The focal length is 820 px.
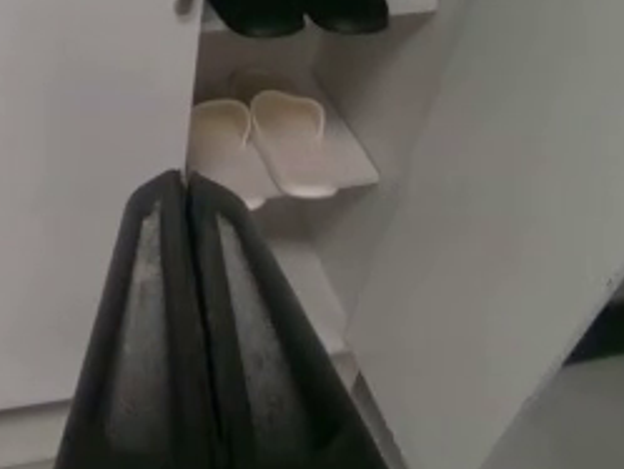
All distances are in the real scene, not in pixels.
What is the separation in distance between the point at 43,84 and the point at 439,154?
41.1 centimetres

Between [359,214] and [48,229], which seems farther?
[359,214]

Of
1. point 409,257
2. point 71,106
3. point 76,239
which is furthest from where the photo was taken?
point 409,257

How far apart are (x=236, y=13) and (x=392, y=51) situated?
0.23 meters

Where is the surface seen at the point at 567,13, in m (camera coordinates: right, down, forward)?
(0.188, -0.169, 0.689)

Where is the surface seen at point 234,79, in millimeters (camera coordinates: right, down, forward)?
(-97, -187, 992)

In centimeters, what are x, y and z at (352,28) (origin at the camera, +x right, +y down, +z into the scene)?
(2.9, -17.4, 71.9)

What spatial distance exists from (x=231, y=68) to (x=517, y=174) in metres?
0.39

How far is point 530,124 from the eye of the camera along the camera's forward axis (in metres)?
0.74

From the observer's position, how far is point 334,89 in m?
1.01

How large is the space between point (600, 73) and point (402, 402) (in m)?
0.46

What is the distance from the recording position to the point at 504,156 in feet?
2.52

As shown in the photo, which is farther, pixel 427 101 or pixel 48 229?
pixel 427 101

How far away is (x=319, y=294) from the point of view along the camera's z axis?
3.538 feet

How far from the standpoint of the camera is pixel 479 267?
826 millimetres

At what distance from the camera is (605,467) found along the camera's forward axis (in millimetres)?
1206

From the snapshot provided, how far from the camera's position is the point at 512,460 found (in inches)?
45.97

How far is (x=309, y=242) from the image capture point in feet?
3.75

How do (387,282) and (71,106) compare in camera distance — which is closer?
(71,106)

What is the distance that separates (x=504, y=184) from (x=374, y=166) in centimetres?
19.9

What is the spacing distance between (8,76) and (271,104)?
40.8 centimetres

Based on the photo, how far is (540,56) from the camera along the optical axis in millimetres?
717

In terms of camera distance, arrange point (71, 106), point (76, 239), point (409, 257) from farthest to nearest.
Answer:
point (409, 257) > point (76, 239) > point (71, 106)
